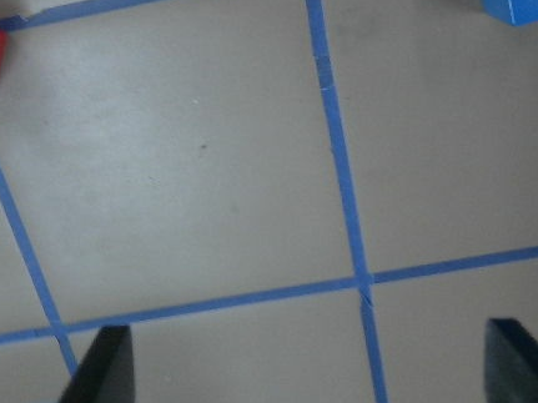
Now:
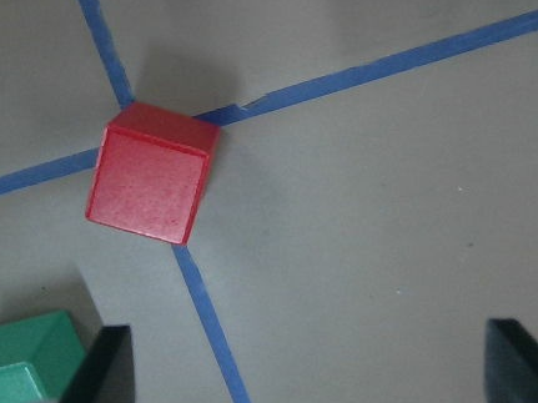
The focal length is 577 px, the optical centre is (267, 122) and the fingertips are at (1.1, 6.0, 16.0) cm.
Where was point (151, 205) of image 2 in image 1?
out of view
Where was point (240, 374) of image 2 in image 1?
[28, 236]
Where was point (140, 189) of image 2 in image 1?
out of view
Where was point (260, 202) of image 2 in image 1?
[40, 97]
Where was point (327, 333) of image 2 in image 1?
[96, 207]
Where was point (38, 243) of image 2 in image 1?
out of view
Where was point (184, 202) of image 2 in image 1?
out of view
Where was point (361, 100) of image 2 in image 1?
[118, 22]
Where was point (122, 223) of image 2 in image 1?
out of view
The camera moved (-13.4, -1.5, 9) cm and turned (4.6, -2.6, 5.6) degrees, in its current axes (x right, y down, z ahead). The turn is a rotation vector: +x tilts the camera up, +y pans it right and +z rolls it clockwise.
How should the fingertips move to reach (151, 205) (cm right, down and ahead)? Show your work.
Same point in image 1: out of view, so can't triangulate
Depth by eye ≈ 26.4 cm
Right of the camera = (x - centre x) * depth / focal length = (151 - 267) * 26.4 / 577 = -5.3 cm
Down from the camera = (y - centre y) * depth / focal length = (205 - 122) * 26.4 / 577 = 3.8 cm
Offset = (right, down, depth) - fingertips = (-5.3, 3.8, 26.4) - (1.1, 6.0, 16.0) = (-6.4, -2.2, 10.4) cm
Between the fingers? no
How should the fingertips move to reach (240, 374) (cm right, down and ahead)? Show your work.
Same point in image 1: (28, 236)
Lens distortion: small
Without the rotation = (28, 236) rotated by (-4.6, 2.6, -5.6) degrees = (68, 304)
Parallax in x = 68 - 240 = -172 px
Pixels from centre = 68 - 267 = -199 px
Depth = (focal length * move right - pixels from centre * move ahead) / parallax = (577 * (-13.4) - (-199) * 9) / (-172) = (-7731.8 - (-1791)) / (-172) = -5940.8 / (-172) = 34.5 cm
Right of the camera = (x - centre x) * depth / focal length = (240 - 267) * 34.5 / 577 = -1.6 cm
Down from the camera = (y - centre y) * depth / focal length = (374 - 122) * 34.5 / 577 = 15.1 cm
Offset = (right, down, depth) - fingertips = (-1.6, 15.1, 34.5) - (1.1, 6.0, 16.0) = (-2.7, 9.1, 18.5) cm
Between the fingers? no
